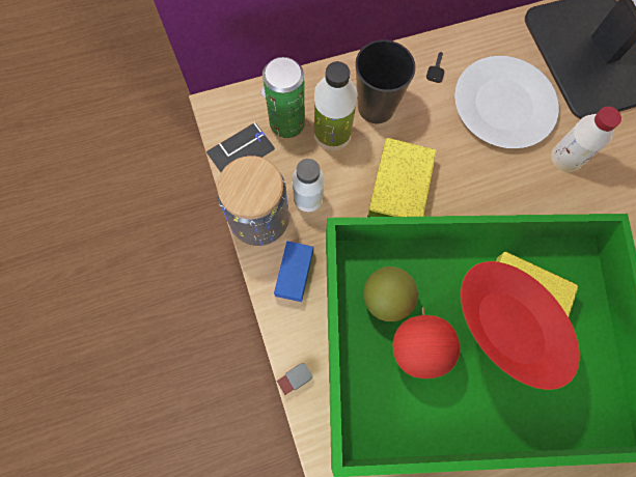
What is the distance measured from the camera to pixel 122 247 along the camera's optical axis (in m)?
1.41

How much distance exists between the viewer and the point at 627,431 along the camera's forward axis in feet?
2.27

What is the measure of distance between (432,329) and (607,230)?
302 millimetres

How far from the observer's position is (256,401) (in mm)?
1304

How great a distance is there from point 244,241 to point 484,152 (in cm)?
37.9

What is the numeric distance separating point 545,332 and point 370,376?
8.98 inches

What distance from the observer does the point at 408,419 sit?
2.274 feet

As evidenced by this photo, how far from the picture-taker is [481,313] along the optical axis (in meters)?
0.65

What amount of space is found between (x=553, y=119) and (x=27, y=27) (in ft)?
4.90

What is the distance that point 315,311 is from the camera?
0.73 m

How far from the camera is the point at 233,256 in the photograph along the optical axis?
1402mm

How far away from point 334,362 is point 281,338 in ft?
0.35

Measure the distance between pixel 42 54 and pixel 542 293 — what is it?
150.1 cm

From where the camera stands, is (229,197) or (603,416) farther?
(603,416)

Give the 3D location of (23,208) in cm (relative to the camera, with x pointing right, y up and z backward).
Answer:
(-75.2, 7.7, -143.1)

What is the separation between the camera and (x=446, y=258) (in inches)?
29.62

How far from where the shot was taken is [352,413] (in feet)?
2.28

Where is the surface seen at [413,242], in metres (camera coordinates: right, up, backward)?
(0.135, -0.005, -0.759)

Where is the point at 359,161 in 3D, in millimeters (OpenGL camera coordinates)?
(62, 114, -796)
